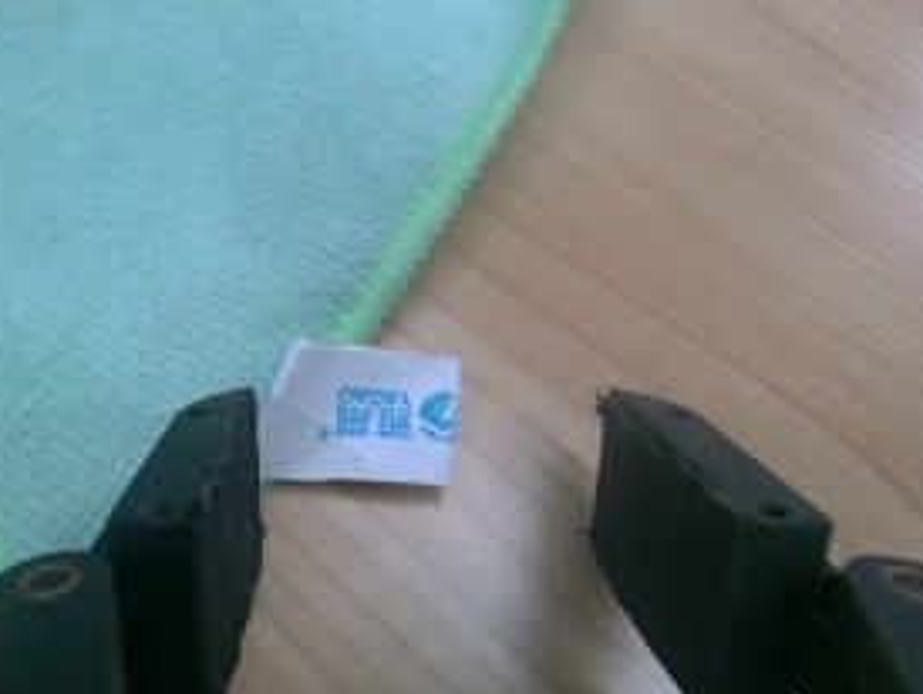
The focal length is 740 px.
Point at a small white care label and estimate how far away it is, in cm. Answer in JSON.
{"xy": [358, 412], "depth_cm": 11.2}
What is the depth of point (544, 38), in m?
0.148
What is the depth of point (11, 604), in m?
0.060
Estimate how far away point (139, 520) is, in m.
0.066
